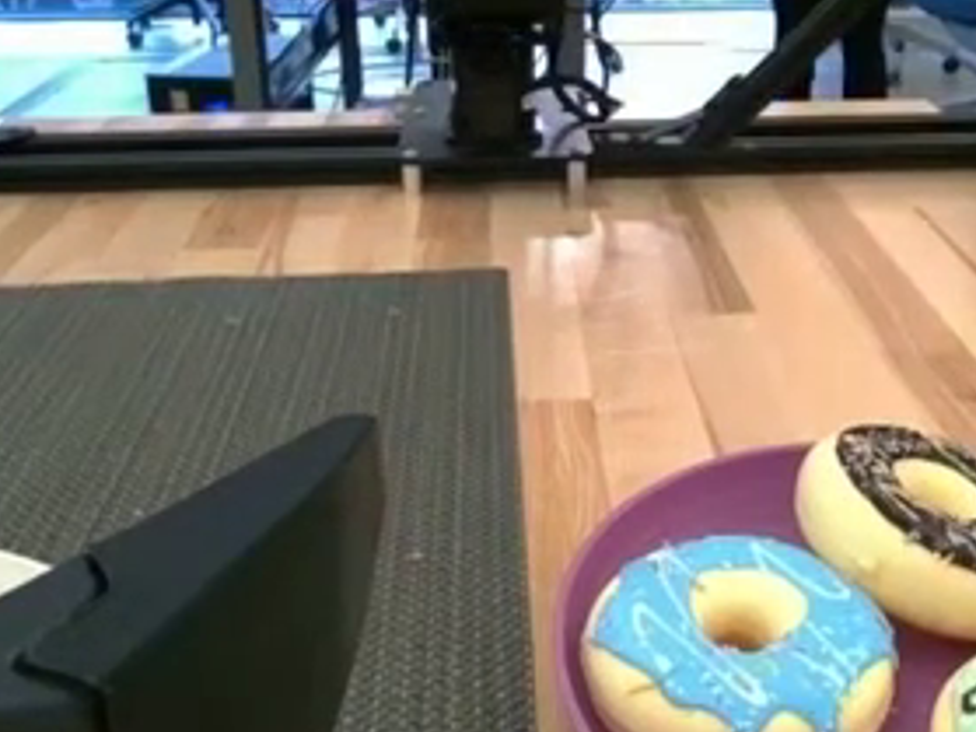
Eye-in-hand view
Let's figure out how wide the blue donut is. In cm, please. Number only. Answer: 6.5
